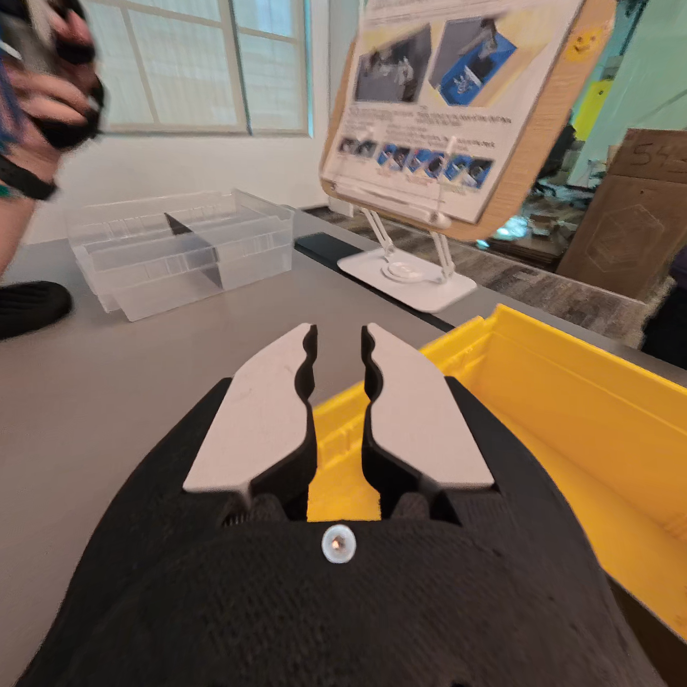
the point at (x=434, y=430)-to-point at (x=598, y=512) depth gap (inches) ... 5.8
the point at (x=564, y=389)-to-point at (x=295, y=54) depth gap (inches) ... 97.5
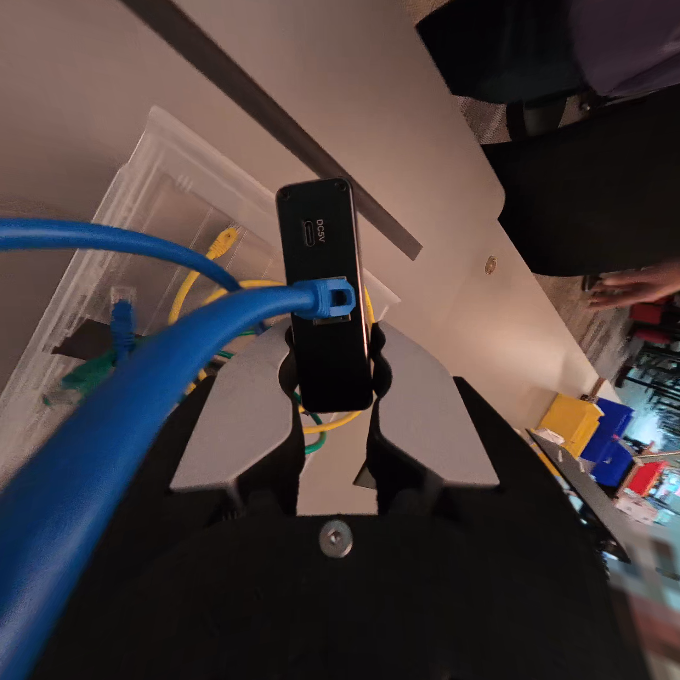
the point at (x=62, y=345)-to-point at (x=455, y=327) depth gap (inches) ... 14.7
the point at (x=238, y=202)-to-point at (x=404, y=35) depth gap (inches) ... 2.4
